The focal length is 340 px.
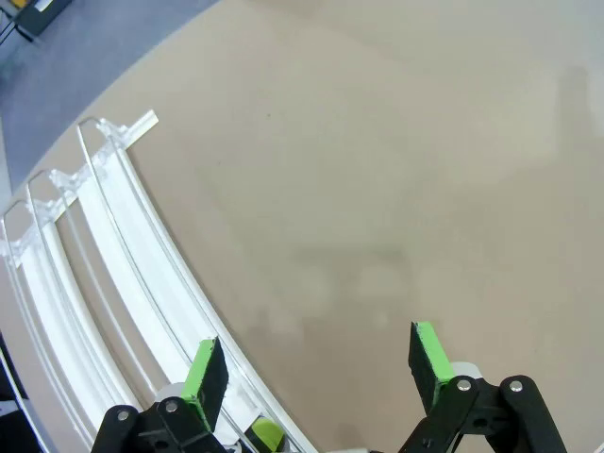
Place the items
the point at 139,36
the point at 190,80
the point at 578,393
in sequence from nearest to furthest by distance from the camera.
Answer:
1. the point at 578,393
2. the point at 190,80
3. the point at 139,36

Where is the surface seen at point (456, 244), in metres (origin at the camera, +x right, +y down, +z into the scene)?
(0.109, 0.000, 0.236)

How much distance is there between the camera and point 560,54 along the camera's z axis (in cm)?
24.0

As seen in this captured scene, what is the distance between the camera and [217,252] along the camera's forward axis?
25.8 cm

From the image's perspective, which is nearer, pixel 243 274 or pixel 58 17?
pixel 243 274

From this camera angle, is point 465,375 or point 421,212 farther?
point 421,212

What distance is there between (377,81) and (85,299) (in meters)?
0.323

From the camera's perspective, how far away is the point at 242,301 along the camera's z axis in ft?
0.822

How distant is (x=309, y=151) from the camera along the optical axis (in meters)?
0.258

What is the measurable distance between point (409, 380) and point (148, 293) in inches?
8.42

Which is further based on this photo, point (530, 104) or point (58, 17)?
point (58, 17)

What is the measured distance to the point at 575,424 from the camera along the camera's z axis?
7.93 inches

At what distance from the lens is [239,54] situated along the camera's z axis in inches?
10.96

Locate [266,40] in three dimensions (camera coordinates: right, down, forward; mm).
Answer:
(-39, -190, 277)

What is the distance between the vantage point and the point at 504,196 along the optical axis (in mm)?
235

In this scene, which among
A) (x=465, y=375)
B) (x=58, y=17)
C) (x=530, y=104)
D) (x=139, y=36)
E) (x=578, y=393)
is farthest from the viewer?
(x=58, y=17)

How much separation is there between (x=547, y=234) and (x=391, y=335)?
0.495ft

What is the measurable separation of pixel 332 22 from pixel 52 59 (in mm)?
1690

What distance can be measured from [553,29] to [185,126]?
0.394 meters

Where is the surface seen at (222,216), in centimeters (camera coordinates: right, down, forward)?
(-6.8, -2.2, 26.1)

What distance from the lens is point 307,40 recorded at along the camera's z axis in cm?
27.2

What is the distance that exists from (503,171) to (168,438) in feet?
0.899

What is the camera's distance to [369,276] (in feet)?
0.791
